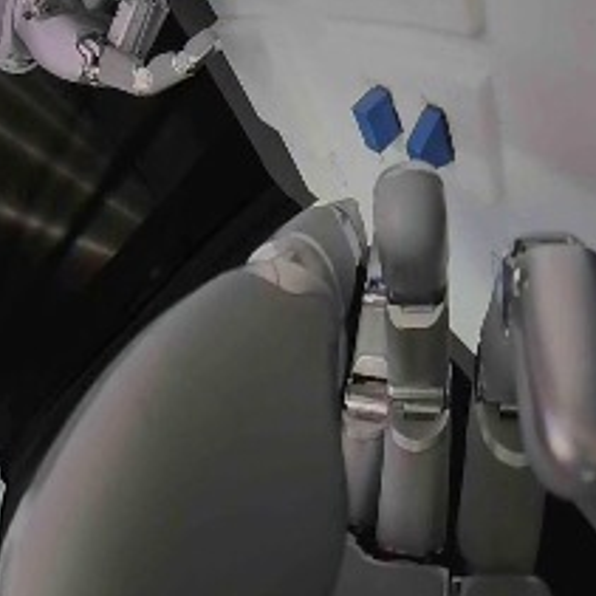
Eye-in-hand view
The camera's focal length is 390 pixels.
* **farther of the surface at (122, 261) and the surface at (526, 148):** surface at (122, 261)
* **farther item, the surface at (286, 38) vs the surface at (77, 343):** surface at (77, 343)
* **camera-nearest of the surface at (170, 235) and the surface at (473, 26):** surface at (473, 26)
* **depth of the surface at (74, 354) (centimeters):** 98.2
* **the surface at (77, 343) to the surface at (74, 354) straight line (centimeters):** 4.0
* **distance from the surface at (122, 261) to the surface at (170, 235) (centimeters):** 13.7
